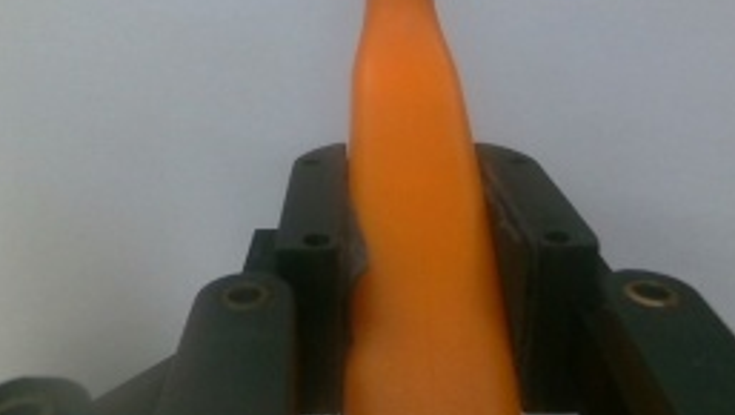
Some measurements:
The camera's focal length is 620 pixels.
For this image, determine the depth of the point at (670,284).
[1] 11cm [2] 7cm [3] 16cm [4] 5cm
Answer: 2
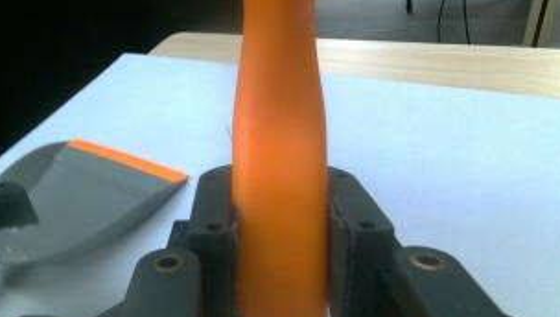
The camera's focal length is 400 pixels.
For this image, determine the depth of the point at (505,183).
[1] 28cm [2] 39cm
Answer: 1
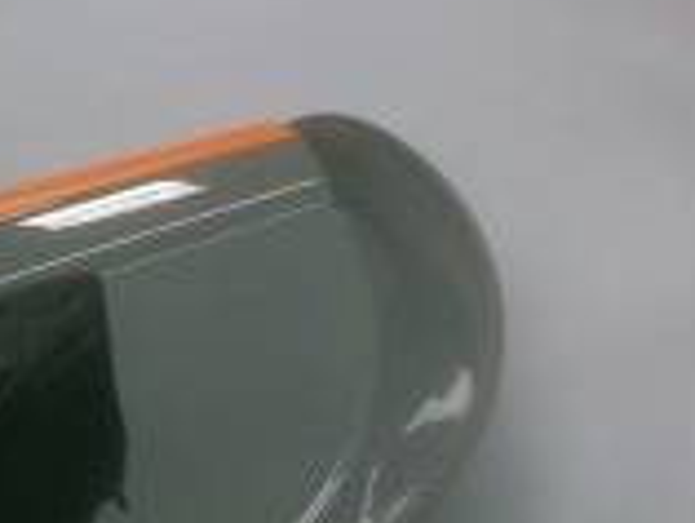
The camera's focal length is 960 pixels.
For this image, determine the depth of the point at (675,135).
[1] 50cm [2] 28cm
Answer: 2
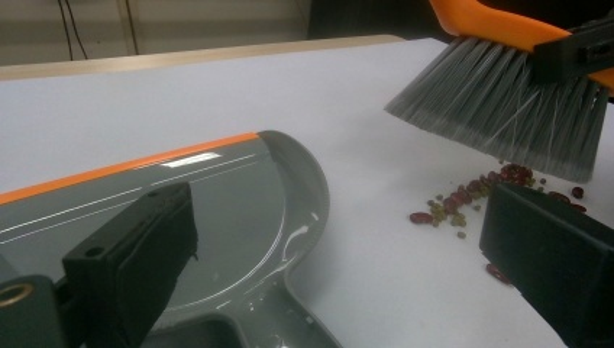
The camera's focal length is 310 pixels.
For this image, determine the depth of the point at (178,329).
[1] 7cm [2] 13cm
Answer: 2
